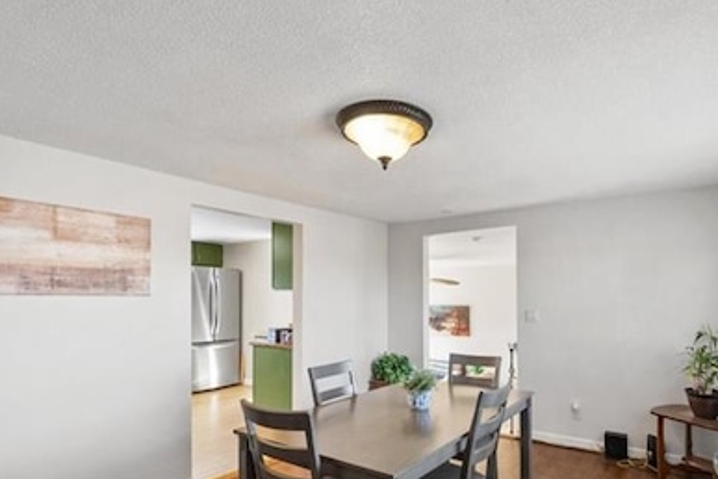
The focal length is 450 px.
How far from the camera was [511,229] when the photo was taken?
468cm

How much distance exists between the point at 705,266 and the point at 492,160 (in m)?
2.09

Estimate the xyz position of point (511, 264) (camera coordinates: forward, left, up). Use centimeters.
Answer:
(945, -335, -57)

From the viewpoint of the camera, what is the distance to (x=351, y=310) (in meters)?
4.90

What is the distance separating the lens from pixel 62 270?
2.97 metres

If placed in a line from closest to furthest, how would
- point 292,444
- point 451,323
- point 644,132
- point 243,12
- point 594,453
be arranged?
point 243,12, point 292,444, point 644,132, point 594,453, point 451,323

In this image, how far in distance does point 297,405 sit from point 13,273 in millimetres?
2415

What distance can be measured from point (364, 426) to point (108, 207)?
7.23ft

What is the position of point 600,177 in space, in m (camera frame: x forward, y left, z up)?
(3.21, -1.80, 0.45)

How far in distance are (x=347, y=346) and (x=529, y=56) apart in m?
3.68

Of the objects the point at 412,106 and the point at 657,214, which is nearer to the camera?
the point at 412,106

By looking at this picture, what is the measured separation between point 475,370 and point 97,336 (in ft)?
8.66

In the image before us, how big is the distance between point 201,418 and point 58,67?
440 centimetres

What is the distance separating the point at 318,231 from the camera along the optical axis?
15.3ft

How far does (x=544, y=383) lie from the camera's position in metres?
4.00

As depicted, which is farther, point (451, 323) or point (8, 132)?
point (451, 323)

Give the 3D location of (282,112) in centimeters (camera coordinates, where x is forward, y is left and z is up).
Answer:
(232, 33, 58)

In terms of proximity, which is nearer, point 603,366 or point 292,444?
point 292,444

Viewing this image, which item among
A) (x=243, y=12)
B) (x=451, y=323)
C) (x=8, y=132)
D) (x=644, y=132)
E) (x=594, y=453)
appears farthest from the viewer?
(x=451, y=323)

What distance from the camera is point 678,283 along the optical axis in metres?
3.41

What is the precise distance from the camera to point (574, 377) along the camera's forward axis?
3835 millimetres

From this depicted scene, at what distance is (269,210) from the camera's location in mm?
4183

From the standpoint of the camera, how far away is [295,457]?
1.76 meters
